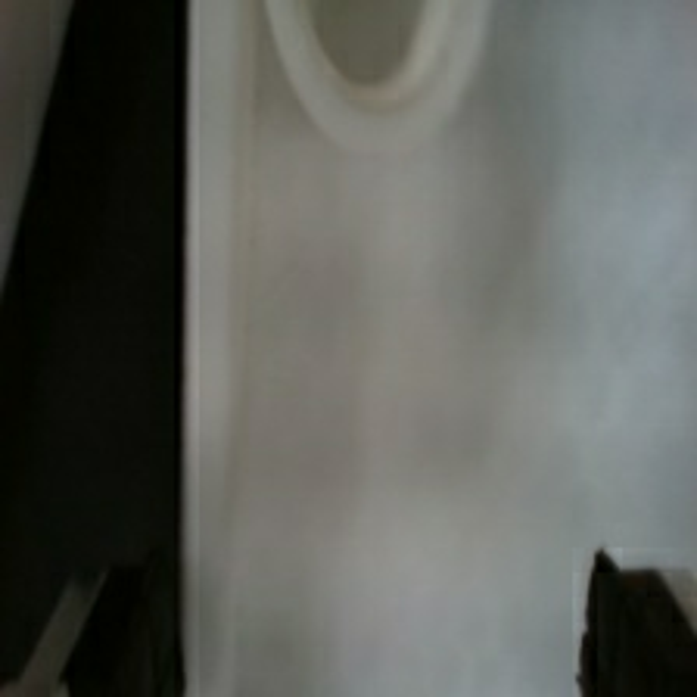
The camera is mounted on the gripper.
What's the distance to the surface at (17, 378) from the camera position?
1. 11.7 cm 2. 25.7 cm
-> 1
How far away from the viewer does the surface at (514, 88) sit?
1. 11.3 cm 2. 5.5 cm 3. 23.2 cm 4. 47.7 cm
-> 1
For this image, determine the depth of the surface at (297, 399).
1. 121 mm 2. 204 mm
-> 1
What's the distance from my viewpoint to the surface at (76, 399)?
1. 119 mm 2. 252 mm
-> 1
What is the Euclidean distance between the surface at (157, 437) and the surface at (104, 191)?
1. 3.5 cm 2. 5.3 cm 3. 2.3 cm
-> 1
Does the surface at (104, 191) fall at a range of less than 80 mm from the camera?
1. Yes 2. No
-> 2
